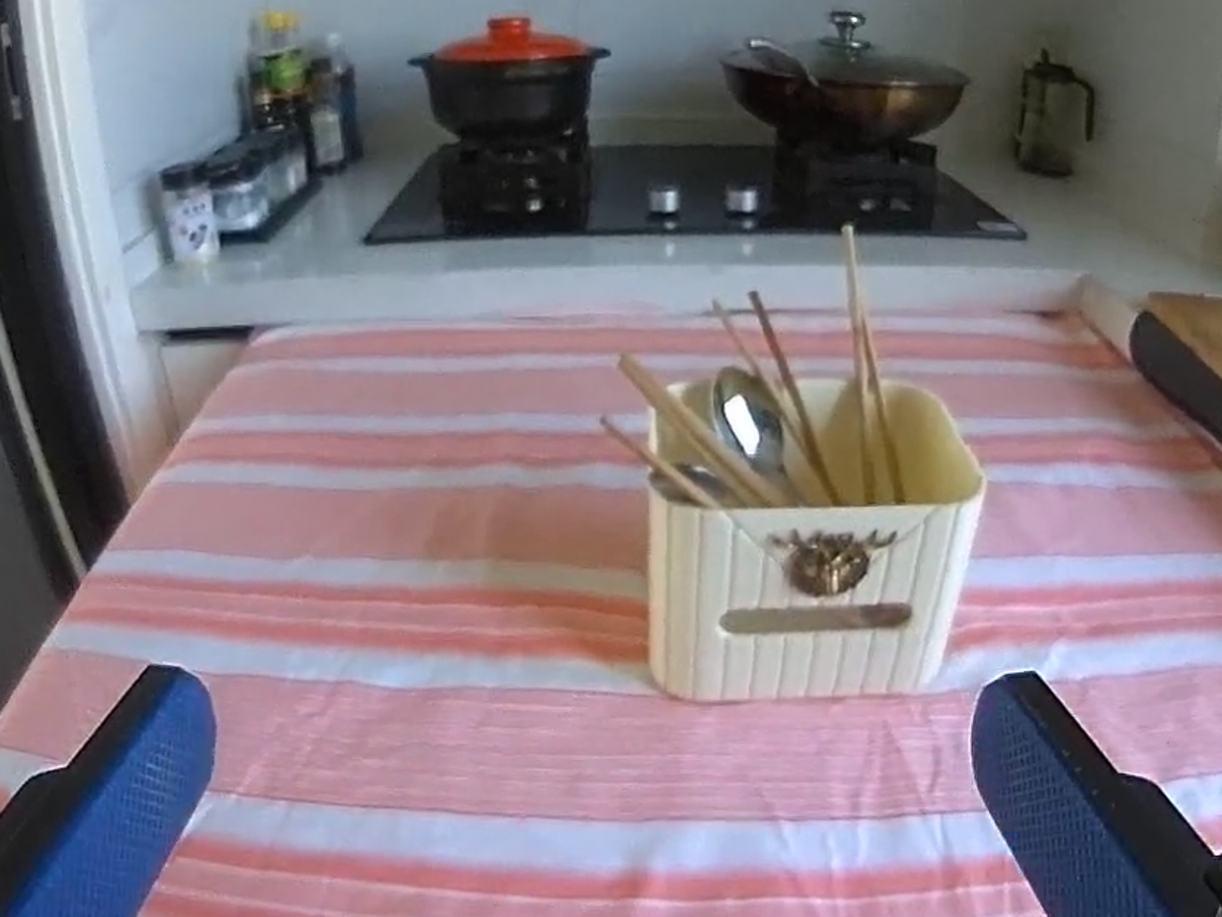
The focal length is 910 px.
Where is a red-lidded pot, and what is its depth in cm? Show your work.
Position in the image: (519, 81)
Edges: (428, 82), (592, 72)
Span in the image = sqrt((592 - 428)^2 + (82 - 72)^2) = 164 px
True span: about 19.9 cm
Depth = focal length * true span / span in the image = 910 * 19.9 / 164 = 110.4 cm
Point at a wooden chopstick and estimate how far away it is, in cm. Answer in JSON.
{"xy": [796, 397], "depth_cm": 49.8}
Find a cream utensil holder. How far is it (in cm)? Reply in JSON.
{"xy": [755, 610], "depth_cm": 42.1}
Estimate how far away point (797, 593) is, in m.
0.415
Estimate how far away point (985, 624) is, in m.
0.486
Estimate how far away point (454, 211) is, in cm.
104.1
